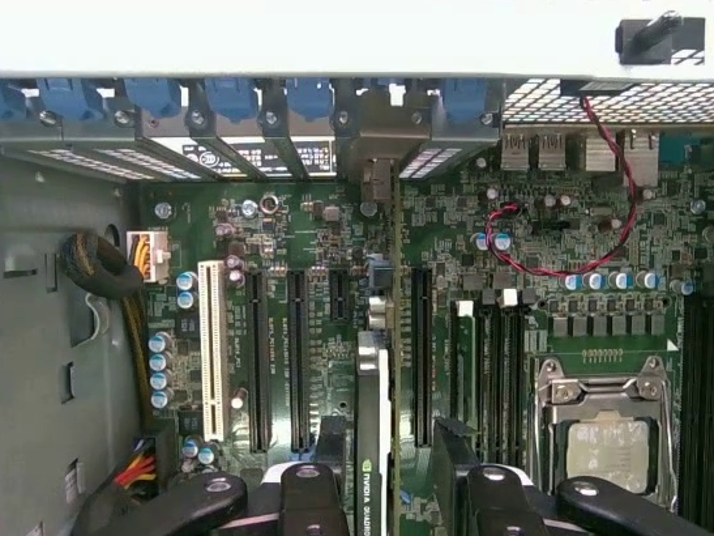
metal-framed processor socket in view:
Y
direct distance pixel (x=120, y=296)–the gpu seen at (x=373, y=435):
11.1 centimeters
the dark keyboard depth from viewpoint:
Not visible
